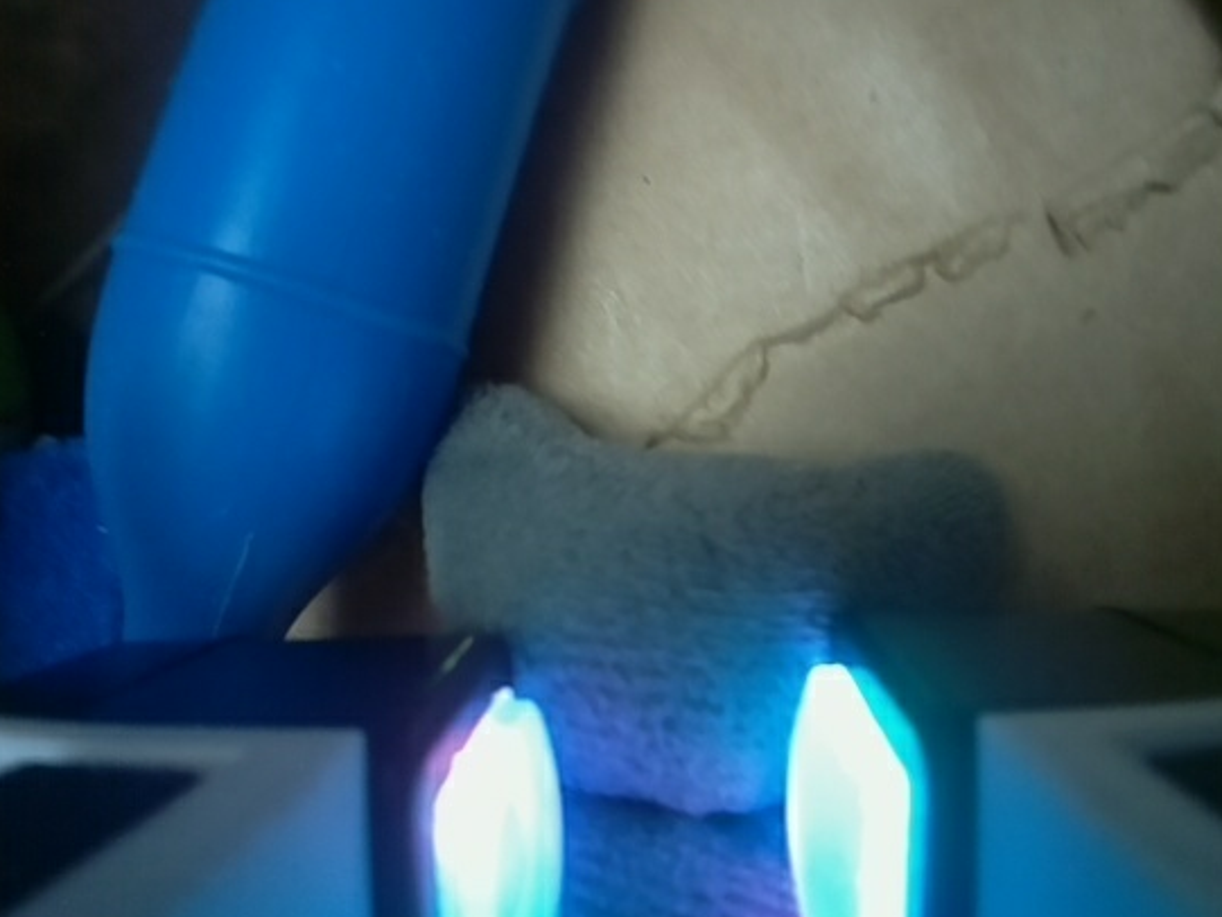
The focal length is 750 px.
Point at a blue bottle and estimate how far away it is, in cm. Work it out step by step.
Position in the image: (301, 251)
Opposite edges: (139, 186), (480, 289)
Size in pixels = sqrt((480 - 139)^2 + (289 - 186)^2) = 356 px
Actual size: about 3.3 cm
Depth = focal length * actual size / size in pixels = 750 * 3.3 / 356 = 7.0 cm
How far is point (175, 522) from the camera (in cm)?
6.8
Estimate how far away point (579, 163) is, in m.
0.088
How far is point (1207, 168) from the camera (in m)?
0.076
